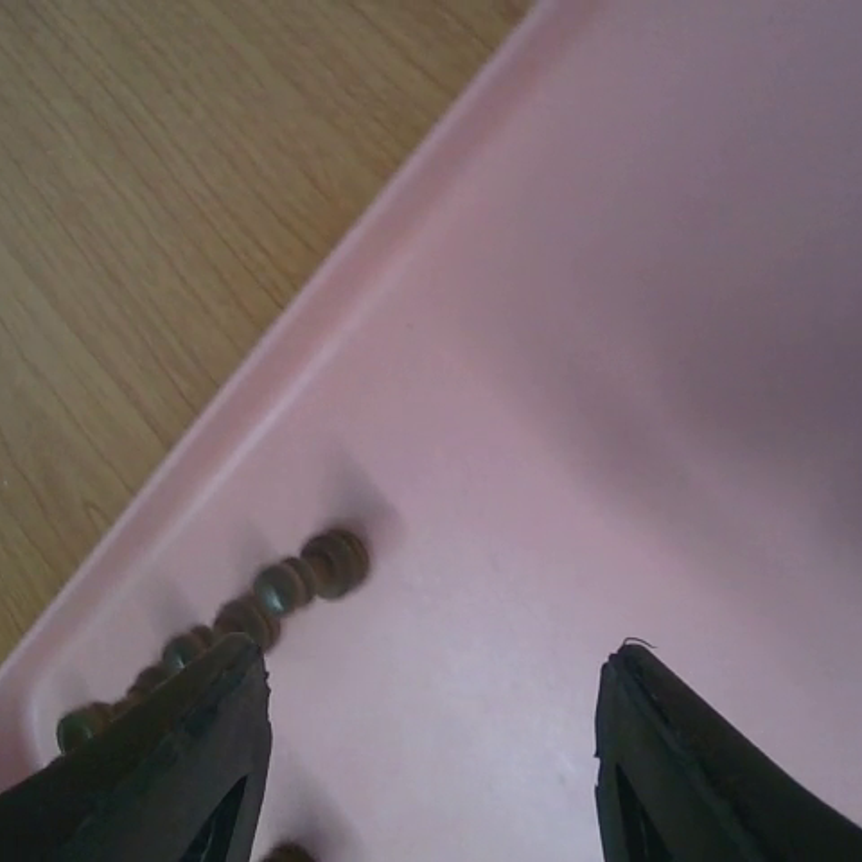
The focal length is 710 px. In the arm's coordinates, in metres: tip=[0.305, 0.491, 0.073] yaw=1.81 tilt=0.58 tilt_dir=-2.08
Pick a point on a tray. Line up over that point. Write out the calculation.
Tray: at (719, 270)
Where the gripper would land: (552, 583)
Gap right in the picture ≈ 0.029 m
Gap up in the picture ≈ 0.061 m
Picture right, in the arm's axes = (cos(yaw), sin(yaw)) = (cos(1.81), sin(1.81)) = (-0.237, 0.972)
Picture up, in the arm's axes = (-sin(yaw), cos(yaw)) = (-0.972, -0.237)
Move = gap right × picture right + gap up × picture up = 0.029 × (-0.237, 0.972) + 0.061 × (-0.972, -0.237) = (-0.066, 0.014) m
New position = tip + move = (0.305, 0.491) + (-0.066, 0.014) = (0.239, 0.505) m
Distance to move = √((-0.066)² + 0.014²) = 0.067 m
Lined up before moving (within 0.02 m)? 0.067 ≥ 0.02, so no
